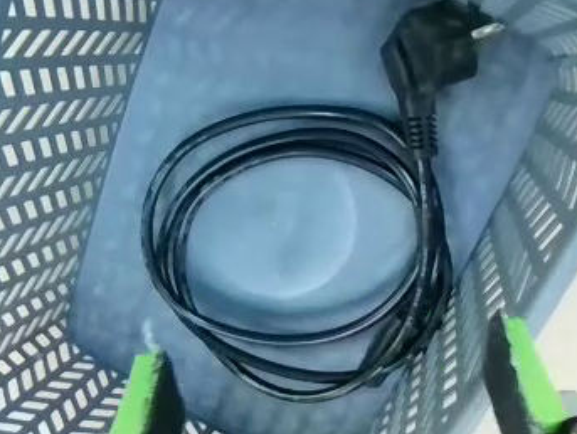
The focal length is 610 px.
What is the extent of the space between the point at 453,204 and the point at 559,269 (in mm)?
126

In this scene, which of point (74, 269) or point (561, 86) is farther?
point (74, 269)

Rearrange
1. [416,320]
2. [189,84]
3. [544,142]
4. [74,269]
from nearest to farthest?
[544,142] < [416,320] < [189,84] < [74,269]

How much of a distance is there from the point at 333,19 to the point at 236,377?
21.1cm

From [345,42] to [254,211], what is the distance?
101mm

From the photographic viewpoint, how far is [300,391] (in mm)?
339

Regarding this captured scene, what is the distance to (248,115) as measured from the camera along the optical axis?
0.307 metres

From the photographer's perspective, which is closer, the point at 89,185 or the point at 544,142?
the point at 544,142

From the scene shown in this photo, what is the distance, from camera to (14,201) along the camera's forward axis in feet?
0.897

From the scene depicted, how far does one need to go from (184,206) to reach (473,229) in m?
0.154

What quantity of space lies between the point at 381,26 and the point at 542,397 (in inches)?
8.46

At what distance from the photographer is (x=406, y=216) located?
30.3 cm

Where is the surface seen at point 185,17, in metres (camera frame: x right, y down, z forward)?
(-0.053, -0.105, 0.307)

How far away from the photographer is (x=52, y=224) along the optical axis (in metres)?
0.316

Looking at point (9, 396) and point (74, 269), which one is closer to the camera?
point (9, 396)

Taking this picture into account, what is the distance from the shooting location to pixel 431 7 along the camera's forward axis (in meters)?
0.258

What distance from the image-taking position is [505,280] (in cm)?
21.8

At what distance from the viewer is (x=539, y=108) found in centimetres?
27.0

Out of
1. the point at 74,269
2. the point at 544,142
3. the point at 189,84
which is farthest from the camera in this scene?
the point at 74,269

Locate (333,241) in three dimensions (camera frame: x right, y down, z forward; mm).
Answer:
(24, 13, 318)

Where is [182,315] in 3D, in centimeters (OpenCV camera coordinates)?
(-5.9, 5.5, 33.6)

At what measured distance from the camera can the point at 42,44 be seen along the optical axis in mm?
239

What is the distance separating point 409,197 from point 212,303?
0.131 meters
